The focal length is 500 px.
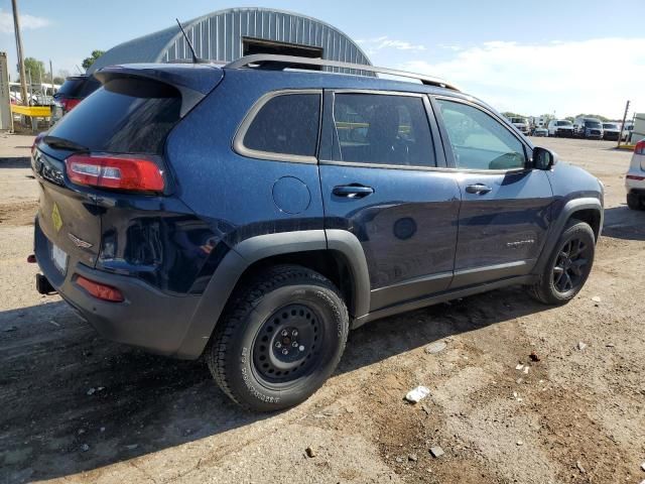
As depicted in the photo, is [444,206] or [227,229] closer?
[227,229]

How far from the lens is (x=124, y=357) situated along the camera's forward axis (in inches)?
128

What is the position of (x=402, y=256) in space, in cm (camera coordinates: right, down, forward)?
(50, 9, 312)

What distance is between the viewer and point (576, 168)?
14.3 ft

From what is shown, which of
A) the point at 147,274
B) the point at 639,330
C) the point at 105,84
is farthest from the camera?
the point at 639,330

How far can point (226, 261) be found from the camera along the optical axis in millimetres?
2395

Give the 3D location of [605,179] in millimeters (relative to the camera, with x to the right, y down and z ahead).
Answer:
(8055, -1766, 14180)

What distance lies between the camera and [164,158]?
2.30m

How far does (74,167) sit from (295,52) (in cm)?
1676

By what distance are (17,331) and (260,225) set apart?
2.25 meters

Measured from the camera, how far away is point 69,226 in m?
2.48

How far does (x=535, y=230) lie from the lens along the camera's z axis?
3.93 metres

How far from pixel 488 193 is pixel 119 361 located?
2.73 m

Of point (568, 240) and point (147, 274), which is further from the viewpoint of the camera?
point (568, 240)

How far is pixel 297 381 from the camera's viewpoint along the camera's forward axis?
2.87 meters

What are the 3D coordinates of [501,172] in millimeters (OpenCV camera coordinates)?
(1328, -512, 3693)

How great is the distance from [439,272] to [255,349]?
1.40m

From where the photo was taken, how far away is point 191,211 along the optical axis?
230 cm

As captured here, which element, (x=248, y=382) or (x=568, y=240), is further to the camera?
(x=568, y=240)

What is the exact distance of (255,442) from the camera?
2.56 meters

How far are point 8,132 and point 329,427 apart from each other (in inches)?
894

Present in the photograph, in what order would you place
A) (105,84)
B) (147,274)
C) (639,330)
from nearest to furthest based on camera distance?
(147,274), (105,84), (639,330)

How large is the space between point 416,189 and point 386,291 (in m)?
0.67
